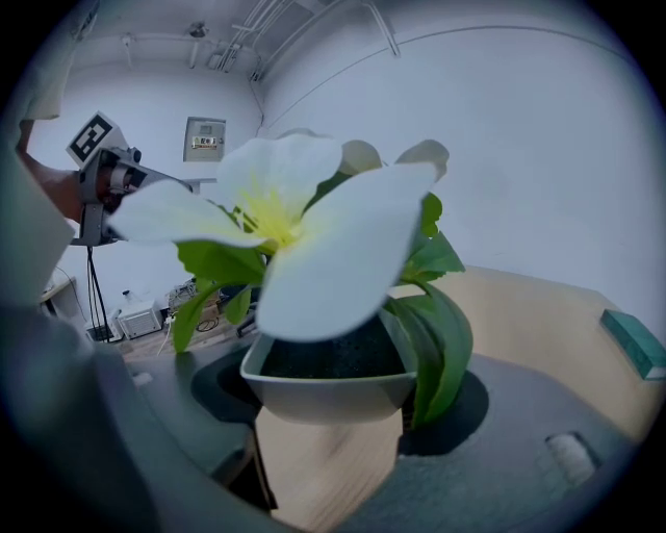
Please tell me the depth of the spot at (222, 143) as seen from the camera. [feet] Just the number.
Answer:
4.3
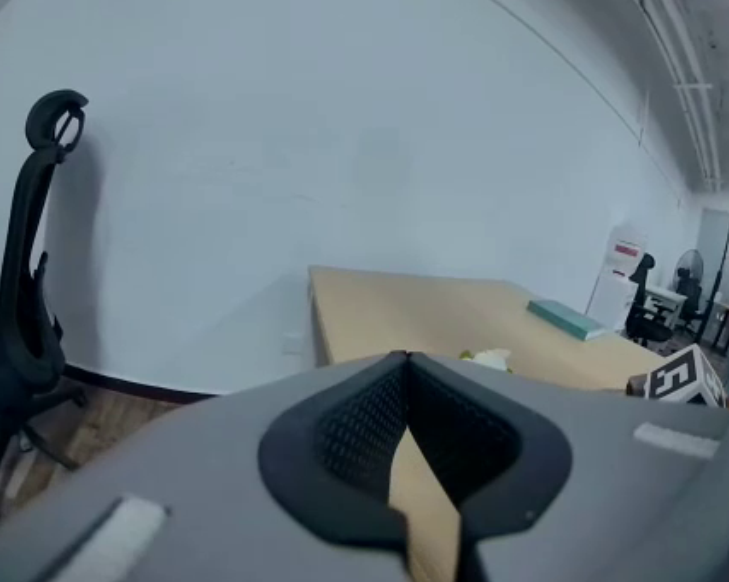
Please tell me the depth of the spot at (248, 157) as seen from the camera. [feet] Just the number.
Answer:
2.4
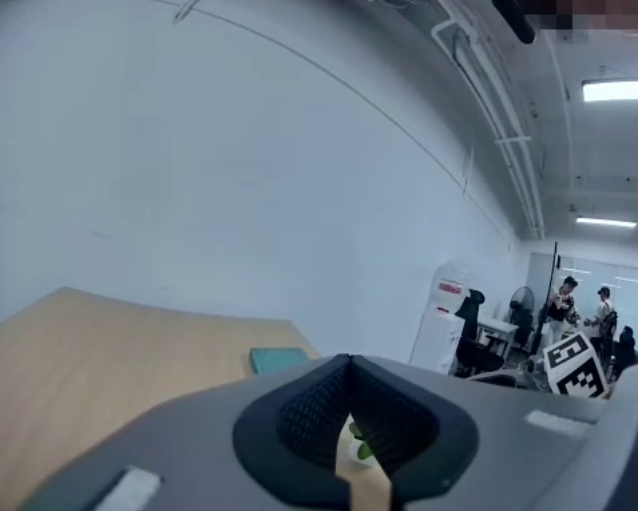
Please tell me the depth of the spot at (435, 325) as seen from the camera. [feet] Just the number.
Answer:
4.8
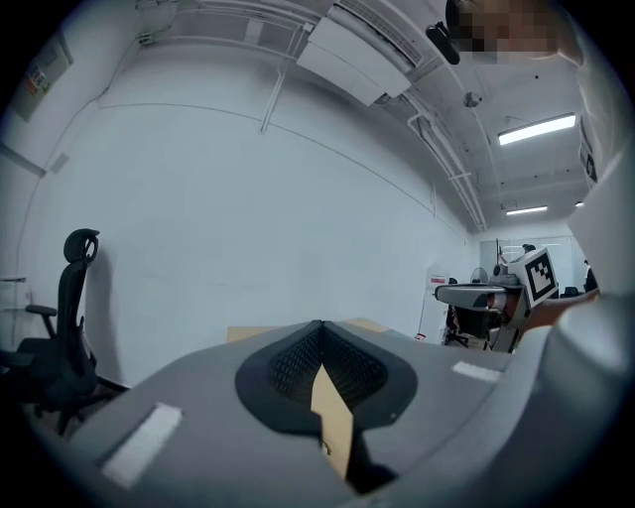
Please tell me the depth of the spot at (251, 228) as seen from the camera. [feet] Just the number.
Answer:
2.7
